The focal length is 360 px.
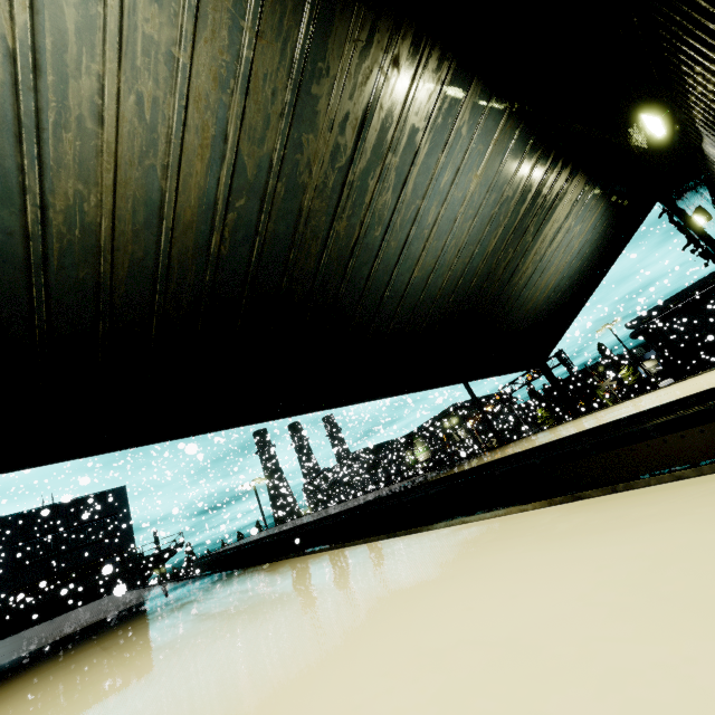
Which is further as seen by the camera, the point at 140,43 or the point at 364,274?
the point at 364,274

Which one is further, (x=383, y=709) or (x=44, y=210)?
(x=44, y=210)

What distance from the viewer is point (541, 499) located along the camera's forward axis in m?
1.28

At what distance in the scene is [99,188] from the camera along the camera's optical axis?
2996 mm

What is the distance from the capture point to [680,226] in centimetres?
1038

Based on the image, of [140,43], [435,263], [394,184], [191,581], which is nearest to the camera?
[140,43]

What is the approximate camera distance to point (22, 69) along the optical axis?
2.41 meters

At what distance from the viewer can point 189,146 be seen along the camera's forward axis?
3.20 m

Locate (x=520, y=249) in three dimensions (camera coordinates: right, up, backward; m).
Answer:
(3.50, 2.32, -7.71)

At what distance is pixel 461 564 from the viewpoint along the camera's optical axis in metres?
1.02

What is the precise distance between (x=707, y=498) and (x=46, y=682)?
2.73m

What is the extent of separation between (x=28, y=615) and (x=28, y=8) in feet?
130

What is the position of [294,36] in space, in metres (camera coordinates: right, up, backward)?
(-0.56, 2.87, -3.19)

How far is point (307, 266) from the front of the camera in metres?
4.69

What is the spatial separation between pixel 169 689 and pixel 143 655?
70cm

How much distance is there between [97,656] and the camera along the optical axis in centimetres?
183

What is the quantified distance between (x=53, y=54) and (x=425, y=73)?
139 inches

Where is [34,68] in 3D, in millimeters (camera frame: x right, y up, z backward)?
(-2202, 1966, -2434)

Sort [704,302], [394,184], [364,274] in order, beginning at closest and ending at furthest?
[394,184], [364,274], [704,302]

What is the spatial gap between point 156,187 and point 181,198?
0.22m

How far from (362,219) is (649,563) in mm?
4722

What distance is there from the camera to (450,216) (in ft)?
19.0

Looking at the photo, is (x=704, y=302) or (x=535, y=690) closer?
(x=535, y=690)
